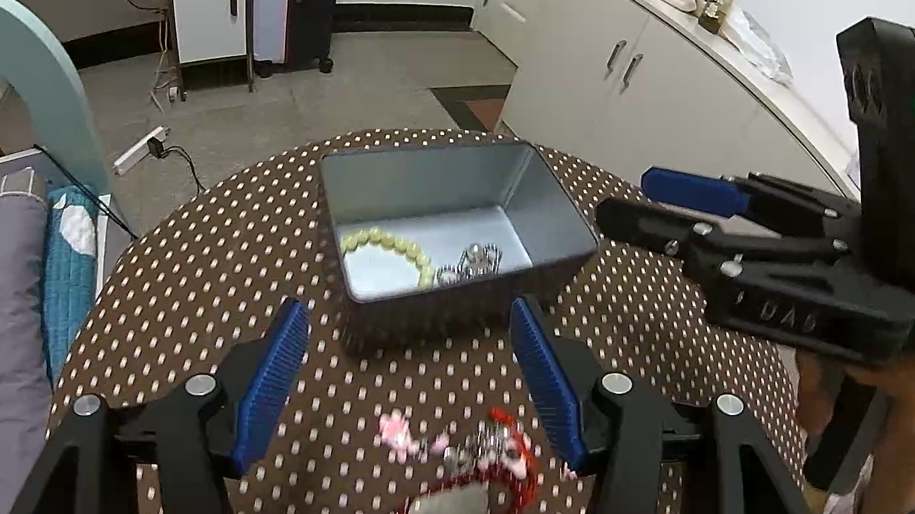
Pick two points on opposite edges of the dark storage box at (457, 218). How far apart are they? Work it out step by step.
Actual size ~ 10.5 cm
Endpoints: (446, 146), (475, 322)
Size in pixels = sqrt((475 - 446)**2 + (322 - 146)**2) = 178 px
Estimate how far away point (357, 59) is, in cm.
183.8
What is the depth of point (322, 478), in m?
0.16
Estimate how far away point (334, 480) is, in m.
0.17
